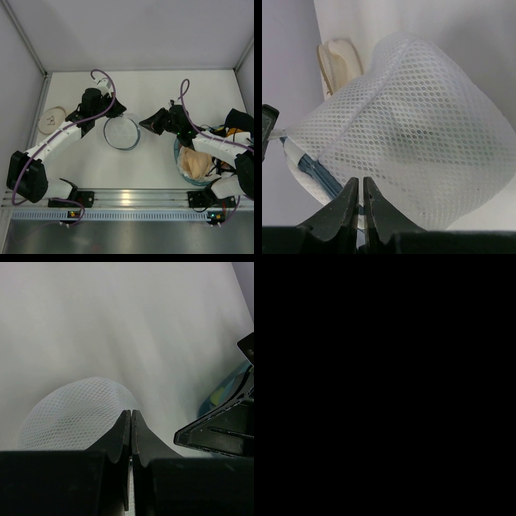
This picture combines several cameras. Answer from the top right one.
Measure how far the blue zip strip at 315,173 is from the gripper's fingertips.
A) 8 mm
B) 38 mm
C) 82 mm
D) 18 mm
B) 38 mm
